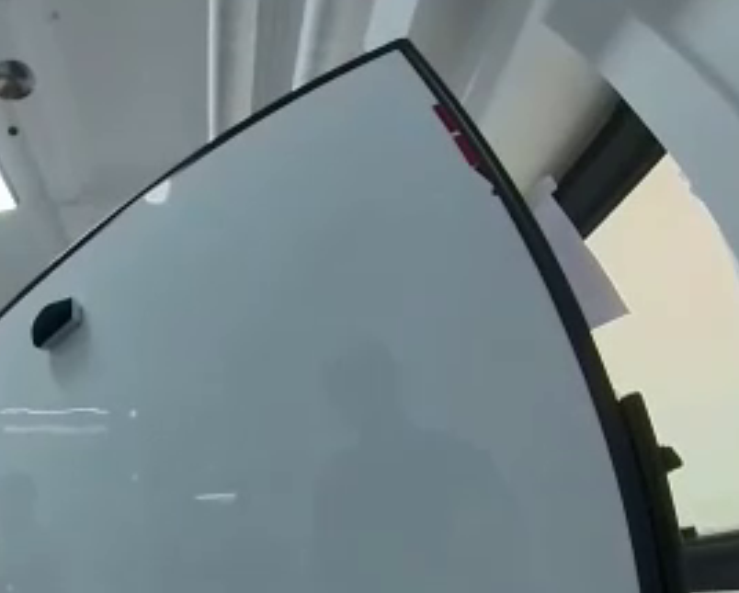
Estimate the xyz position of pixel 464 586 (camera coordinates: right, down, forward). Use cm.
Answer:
(10.0, 24.1, 31.6)

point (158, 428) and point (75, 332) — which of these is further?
point (75, 332)

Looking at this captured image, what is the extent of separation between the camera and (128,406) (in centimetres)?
51.2

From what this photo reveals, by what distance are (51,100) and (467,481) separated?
2.64 m

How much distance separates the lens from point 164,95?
2.15m

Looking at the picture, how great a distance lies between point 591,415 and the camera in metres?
0.36

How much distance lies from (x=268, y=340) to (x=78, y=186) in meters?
2.62

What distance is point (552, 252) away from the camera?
17.50 inches

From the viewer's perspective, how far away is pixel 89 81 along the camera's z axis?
1.92 metres

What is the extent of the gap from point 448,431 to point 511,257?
18.8 cm

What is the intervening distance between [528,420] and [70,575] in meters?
0.65

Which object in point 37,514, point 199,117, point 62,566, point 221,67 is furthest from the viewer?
point 199,117

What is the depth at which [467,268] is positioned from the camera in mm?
462

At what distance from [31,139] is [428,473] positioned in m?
2.76

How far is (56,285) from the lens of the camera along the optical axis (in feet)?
2.34

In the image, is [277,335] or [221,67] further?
[221,67]

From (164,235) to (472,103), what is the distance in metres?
0.72

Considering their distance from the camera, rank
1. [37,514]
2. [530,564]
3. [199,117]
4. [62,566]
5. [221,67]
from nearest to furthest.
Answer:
1. [530,564]
2. [62,566]
3. [37,514]
4. [221,67]
5. [199,117]

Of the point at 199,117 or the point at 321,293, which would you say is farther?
the point at 199,117

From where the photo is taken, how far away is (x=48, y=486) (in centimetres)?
49.2

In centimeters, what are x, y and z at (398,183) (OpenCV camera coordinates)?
(3.7, -13.6, 53.9)

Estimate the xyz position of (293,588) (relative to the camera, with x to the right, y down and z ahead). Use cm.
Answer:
(-6.1, 28.9, 34.3)

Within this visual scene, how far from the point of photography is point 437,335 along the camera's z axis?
0.44 metres
